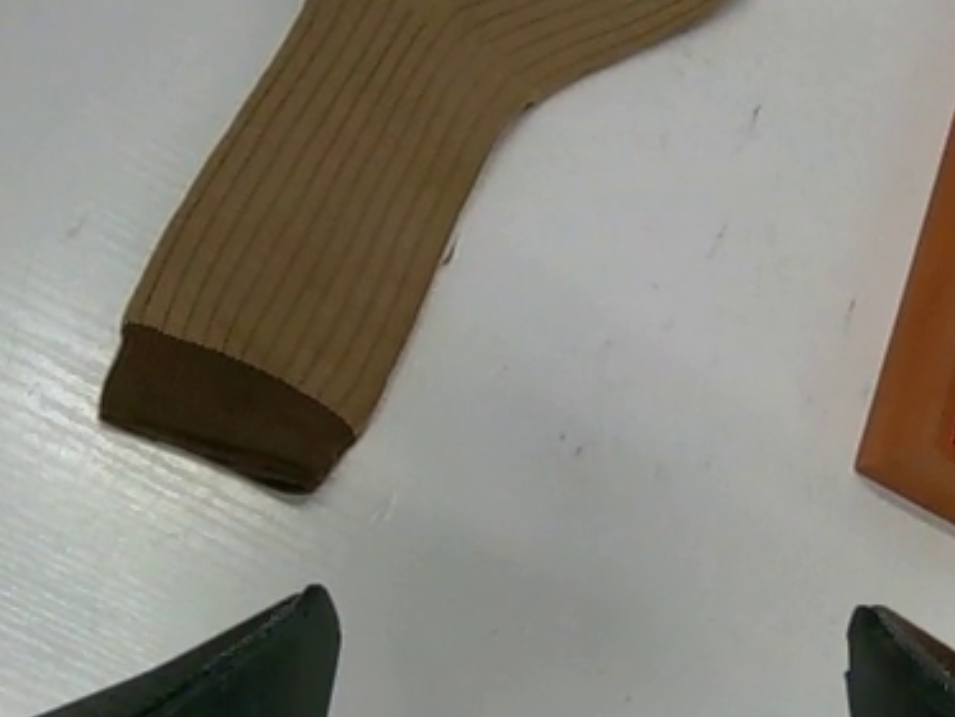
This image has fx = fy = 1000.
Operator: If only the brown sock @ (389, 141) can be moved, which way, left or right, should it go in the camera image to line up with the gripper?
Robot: right
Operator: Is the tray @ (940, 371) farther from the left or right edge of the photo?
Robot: left
